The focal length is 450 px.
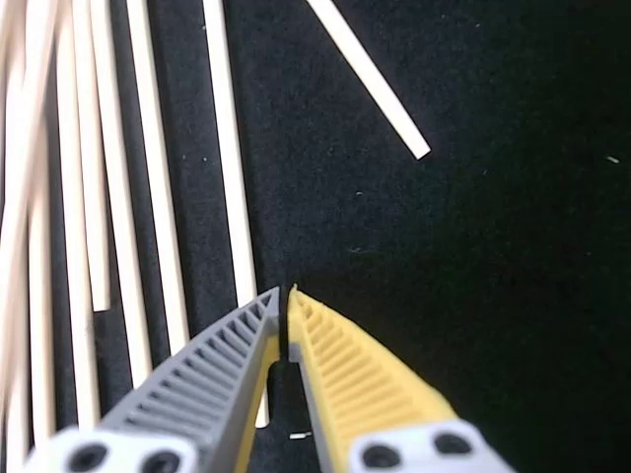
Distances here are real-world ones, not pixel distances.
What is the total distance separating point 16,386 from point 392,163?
142 millimetres

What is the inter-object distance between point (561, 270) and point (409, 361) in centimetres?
5.3

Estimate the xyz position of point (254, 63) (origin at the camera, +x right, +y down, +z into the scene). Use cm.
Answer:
(-1.6, -5.4, 14.5)

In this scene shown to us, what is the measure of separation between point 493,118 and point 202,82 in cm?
9.3

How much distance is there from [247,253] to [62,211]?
0.064 meters

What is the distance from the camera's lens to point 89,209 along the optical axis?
14.7 centimetres

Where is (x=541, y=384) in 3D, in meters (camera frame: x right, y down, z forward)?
(0.071, 0.046, 0.134)

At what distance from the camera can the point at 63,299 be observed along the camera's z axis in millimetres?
149

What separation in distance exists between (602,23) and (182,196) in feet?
0.466

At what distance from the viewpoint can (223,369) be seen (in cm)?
9.5

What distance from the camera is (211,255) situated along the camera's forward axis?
145 millimetres

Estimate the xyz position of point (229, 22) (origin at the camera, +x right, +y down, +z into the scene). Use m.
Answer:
(-0.025, -0.068, 0.147)

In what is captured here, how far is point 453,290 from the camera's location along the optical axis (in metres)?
0.137

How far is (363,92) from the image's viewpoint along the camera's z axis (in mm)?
142

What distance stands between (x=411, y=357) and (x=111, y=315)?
0.097 meters

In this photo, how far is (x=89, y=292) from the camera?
0.148m

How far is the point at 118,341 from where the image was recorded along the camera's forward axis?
14.6 cm

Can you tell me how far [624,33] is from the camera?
13.7 centimetres
